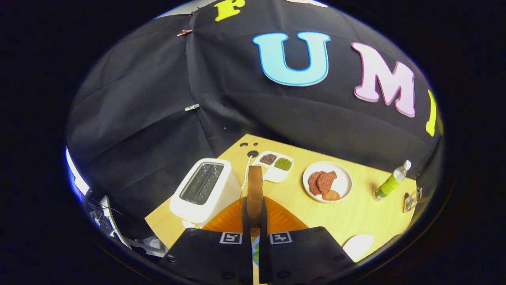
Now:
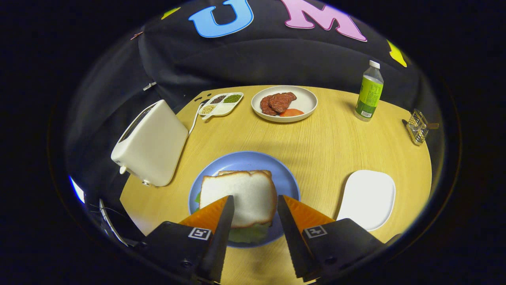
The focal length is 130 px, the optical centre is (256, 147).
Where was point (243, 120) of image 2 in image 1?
[292, 192]
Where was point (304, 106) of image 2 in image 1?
[342, 188]
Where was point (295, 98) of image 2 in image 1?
[335, 177]
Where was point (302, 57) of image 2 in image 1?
[350, 133]
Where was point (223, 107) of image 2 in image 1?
[275, 173]
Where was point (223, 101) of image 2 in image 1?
[275, 164]
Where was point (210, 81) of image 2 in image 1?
[254, 124]
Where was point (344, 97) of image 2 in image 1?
[371, 177]
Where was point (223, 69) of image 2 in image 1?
[275, 121]
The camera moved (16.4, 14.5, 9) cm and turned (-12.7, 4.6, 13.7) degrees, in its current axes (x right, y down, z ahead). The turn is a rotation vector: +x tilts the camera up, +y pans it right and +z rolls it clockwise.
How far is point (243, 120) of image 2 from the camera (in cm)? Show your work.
Match in image 1: (292, 192)
Lens distortion: too large to triangulate
Estimated depth ≈ 38.3 cm
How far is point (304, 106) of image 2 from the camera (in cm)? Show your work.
Match in image 1: (342, 188)
Lens distortion: too large to triangulate
Estimated depth ≈ 36.4 cm
